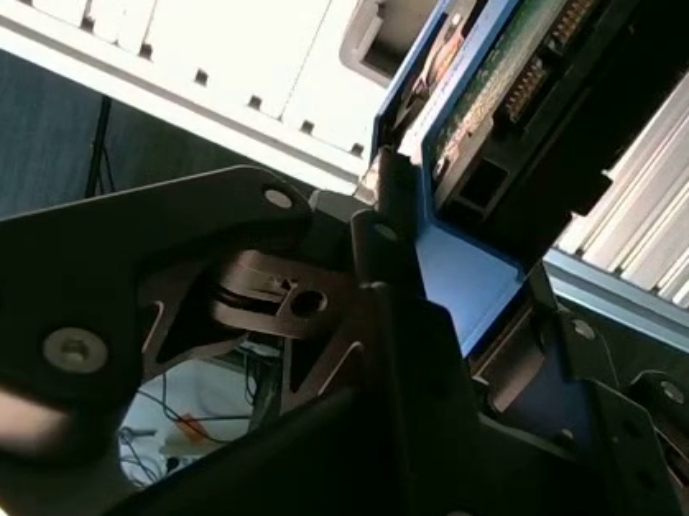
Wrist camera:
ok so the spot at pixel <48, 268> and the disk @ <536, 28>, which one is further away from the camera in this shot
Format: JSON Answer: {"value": "disk @ <536, 28>"}
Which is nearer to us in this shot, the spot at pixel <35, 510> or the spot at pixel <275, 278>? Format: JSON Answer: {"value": "spot at pixel <35, 510>"}
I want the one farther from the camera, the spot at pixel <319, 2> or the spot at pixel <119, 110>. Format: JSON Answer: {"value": "spot at pixel <119, 110>"}
